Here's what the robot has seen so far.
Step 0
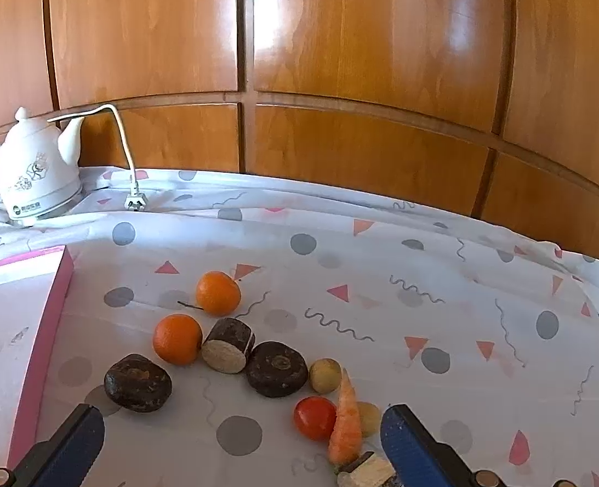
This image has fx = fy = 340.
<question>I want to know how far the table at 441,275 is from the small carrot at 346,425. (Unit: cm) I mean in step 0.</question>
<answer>24.6</answer>
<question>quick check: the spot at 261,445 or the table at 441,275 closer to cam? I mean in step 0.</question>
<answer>spot at 261,445</answer>
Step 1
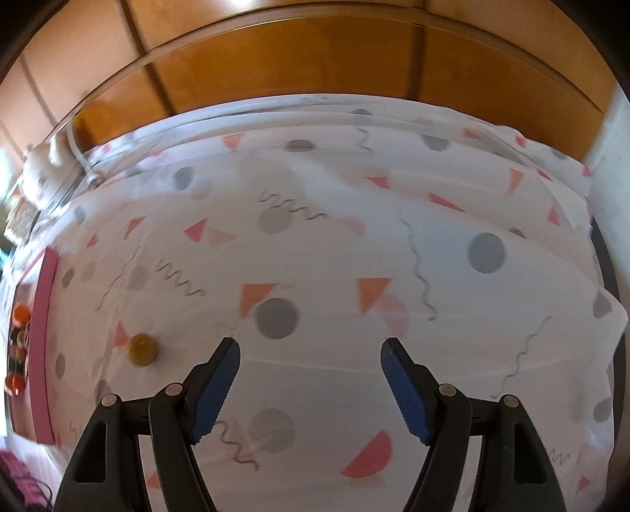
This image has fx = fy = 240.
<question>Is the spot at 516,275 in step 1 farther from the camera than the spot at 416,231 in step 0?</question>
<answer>No.</answer>
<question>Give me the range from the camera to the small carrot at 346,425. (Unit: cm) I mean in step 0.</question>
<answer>18.2</answer>
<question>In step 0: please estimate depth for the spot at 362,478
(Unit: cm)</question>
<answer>15.2</answer>
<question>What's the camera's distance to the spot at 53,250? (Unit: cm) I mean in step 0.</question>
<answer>30.5</answer>
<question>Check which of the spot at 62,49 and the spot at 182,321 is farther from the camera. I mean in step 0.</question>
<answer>spot at 62,49</answer>
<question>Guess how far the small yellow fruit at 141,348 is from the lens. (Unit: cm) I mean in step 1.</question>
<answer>14.5</answer>
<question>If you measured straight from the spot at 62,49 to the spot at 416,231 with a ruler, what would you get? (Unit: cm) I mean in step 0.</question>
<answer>66.7</answer>
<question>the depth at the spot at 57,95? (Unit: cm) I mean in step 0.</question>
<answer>48.9</answer>
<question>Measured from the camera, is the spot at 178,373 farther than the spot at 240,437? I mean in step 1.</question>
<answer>Yes.</answer>
